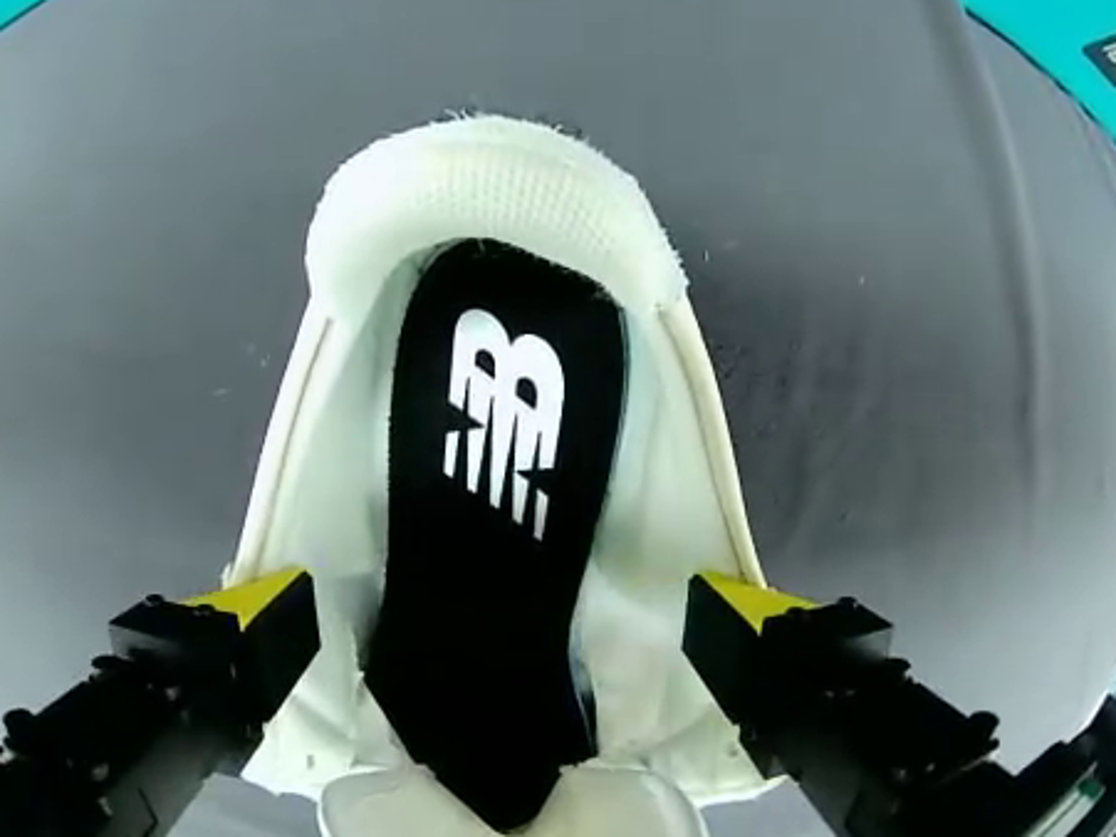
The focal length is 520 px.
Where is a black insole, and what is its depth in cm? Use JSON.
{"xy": [506, 404], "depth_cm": 12.8}
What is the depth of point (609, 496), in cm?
12.9
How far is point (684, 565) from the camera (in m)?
0.11
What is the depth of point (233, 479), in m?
0.18
